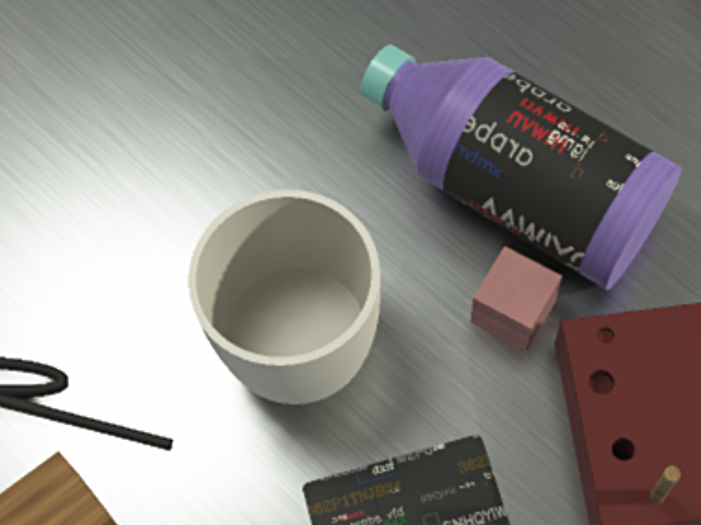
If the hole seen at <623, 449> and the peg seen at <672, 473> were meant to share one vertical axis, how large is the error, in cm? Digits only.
2.5
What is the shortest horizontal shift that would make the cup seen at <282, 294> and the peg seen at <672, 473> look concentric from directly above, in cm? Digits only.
18.3
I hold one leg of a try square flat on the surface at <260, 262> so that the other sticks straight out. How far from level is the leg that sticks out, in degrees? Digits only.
9
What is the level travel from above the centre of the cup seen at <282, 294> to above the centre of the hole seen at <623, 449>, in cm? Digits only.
16.2
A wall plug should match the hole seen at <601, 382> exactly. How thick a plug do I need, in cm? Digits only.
1.2
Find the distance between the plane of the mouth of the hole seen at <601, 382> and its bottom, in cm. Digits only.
0.6
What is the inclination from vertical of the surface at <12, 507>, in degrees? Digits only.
90
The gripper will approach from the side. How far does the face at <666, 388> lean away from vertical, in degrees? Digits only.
90
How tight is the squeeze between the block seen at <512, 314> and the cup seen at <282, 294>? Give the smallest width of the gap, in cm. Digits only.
4.4
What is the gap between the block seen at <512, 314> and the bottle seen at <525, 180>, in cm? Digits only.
0.8
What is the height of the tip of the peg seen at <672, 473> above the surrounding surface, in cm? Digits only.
3.7
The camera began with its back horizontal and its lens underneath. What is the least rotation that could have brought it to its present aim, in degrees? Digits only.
25
